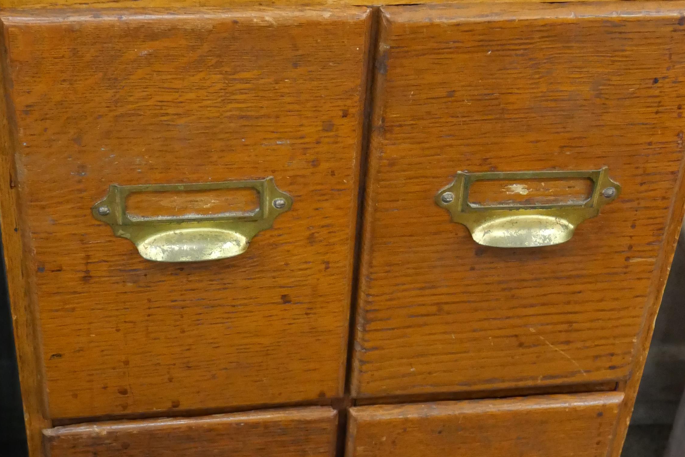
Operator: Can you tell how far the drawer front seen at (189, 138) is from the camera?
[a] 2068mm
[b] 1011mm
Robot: b
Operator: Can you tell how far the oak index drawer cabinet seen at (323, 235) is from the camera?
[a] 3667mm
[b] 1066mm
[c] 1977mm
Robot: b
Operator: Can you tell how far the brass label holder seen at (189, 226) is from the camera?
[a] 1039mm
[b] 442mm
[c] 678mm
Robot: a
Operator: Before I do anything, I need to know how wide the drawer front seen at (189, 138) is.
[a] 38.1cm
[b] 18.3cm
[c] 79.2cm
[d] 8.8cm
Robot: b
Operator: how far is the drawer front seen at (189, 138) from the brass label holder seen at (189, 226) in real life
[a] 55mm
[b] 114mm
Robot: a
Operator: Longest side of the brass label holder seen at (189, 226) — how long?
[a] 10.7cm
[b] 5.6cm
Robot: a
